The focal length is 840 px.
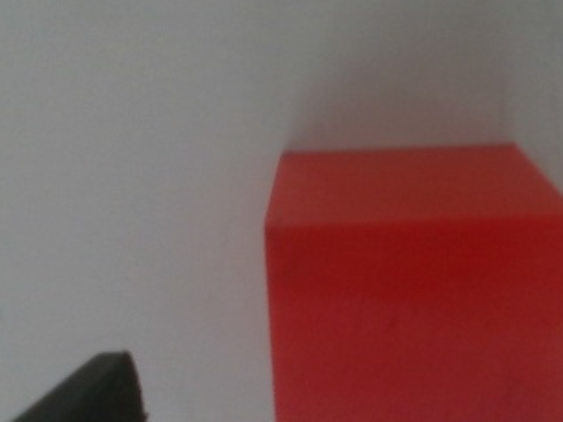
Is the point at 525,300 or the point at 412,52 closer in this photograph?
the point at 525,300

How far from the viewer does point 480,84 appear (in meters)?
0.164

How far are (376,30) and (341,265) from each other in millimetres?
58

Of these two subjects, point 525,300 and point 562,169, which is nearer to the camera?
point 525,300

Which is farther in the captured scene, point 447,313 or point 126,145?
point 126,145

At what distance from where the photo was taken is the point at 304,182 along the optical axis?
0.495ft

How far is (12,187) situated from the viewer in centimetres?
17.6

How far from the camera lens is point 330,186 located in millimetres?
147

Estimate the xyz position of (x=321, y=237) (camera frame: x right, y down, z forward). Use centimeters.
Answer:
(0.6, 0.4, 12.5)

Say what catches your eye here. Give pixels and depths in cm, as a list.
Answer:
- red cube (417, 326): 12.7 cm

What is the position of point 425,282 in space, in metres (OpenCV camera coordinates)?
(0.022, 0.011, 0.126)

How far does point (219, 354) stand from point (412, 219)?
0.247 feet

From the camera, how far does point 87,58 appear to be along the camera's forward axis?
0.168 meters

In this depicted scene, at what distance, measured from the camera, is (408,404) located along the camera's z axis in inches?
5.15

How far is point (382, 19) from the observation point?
16.2 cm

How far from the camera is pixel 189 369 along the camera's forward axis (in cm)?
18.7

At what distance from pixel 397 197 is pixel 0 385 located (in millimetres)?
102

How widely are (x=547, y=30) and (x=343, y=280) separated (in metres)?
0.071
